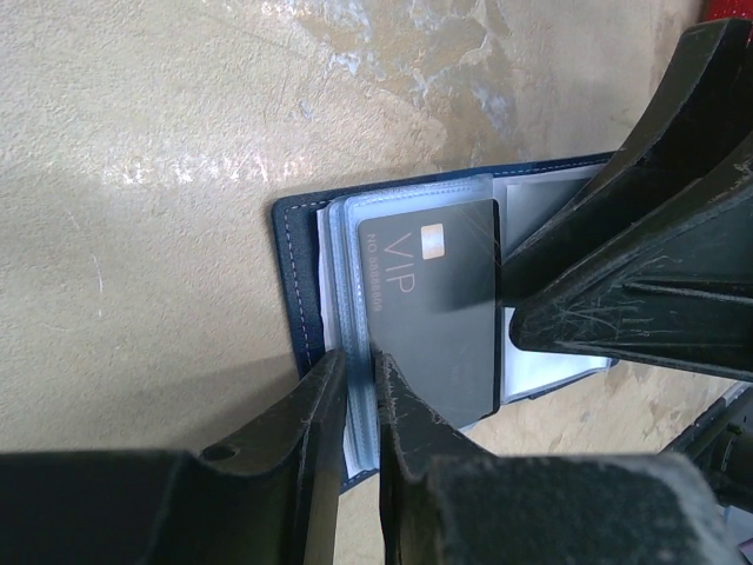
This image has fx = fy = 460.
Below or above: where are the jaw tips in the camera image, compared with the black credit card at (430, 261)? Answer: Below
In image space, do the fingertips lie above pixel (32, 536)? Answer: Yes
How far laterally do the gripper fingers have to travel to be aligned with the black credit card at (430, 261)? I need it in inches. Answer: 0.9 in to the right
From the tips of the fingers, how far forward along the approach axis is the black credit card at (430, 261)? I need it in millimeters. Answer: Around 27 mm
